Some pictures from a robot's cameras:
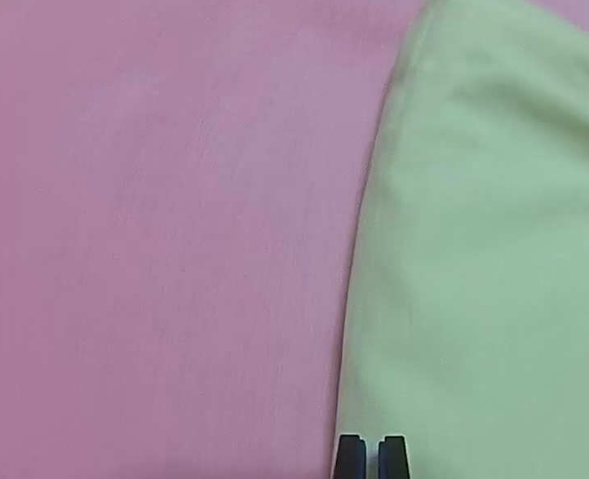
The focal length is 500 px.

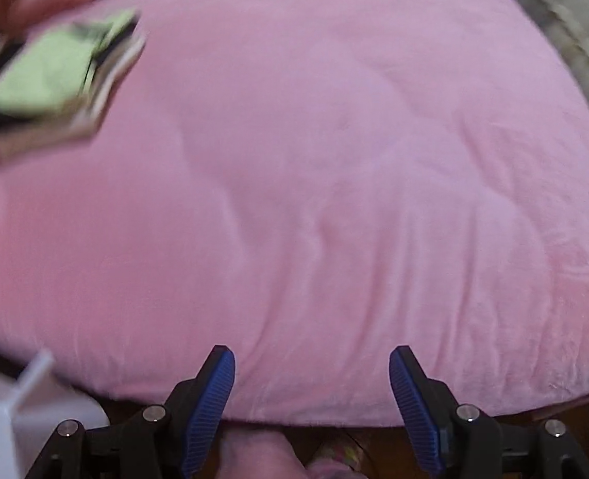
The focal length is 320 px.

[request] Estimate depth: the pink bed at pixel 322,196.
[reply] 0.446 metres.
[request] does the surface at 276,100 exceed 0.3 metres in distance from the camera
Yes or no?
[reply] Yes.
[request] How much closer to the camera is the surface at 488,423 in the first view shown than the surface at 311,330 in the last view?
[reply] 0.231 metres.
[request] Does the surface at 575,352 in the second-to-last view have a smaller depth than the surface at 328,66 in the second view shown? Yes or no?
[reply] Yes.
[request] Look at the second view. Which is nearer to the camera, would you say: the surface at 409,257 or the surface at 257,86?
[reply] The surface at 409,257.
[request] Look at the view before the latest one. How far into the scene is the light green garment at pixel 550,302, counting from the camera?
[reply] 0.165 metres.
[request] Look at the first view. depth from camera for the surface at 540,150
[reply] 0.192 metres.
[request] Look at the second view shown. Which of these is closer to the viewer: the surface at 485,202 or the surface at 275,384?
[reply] The surface at 275,384.
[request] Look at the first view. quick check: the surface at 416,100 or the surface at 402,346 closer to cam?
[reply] The surface at 402,346.
